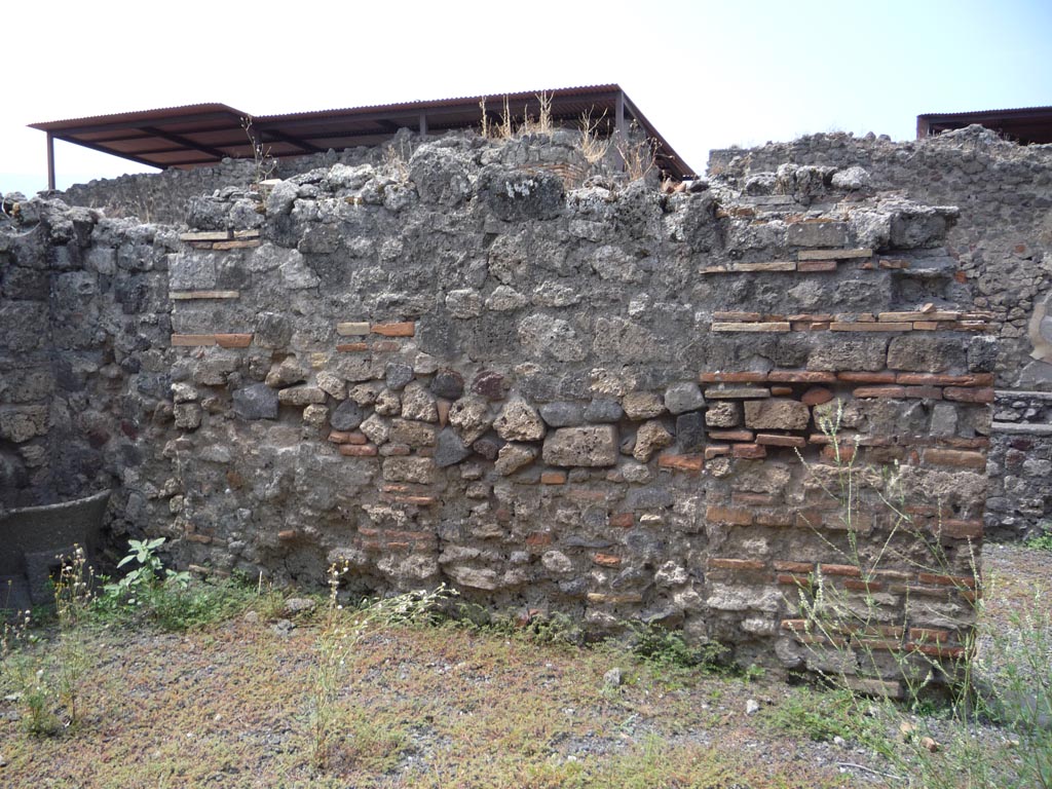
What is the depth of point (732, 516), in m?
4.151
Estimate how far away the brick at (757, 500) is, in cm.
415.4
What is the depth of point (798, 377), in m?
4.074
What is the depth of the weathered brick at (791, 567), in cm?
412.6
